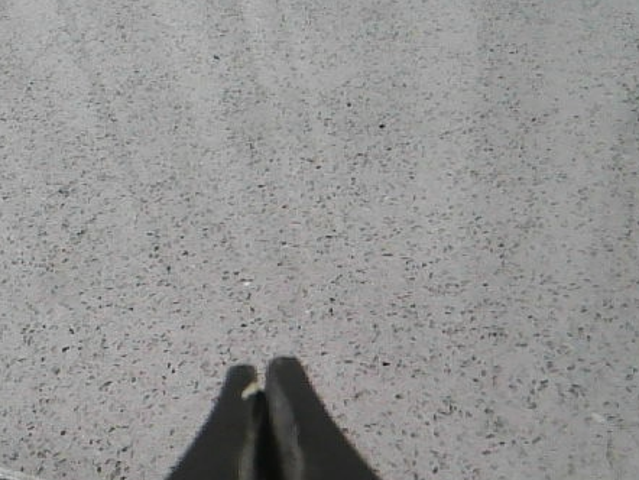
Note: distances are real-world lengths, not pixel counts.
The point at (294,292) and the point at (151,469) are 9.2 cm apart.
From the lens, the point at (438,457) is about 24.8 cm away.
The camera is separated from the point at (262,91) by 40.6 cm.
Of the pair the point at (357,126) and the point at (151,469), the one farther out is the point at (357,126).
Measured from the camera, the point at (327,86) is 40.4 cm away.
